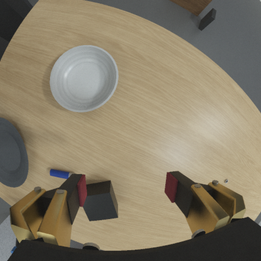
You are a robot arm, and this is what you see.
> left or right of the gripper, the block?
The block? left.
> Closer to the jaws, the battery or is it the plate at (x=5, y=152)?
Nearer: the battery
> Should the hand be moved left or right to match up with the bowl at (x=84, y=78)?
The bowl at (x=84, y=78)? left.
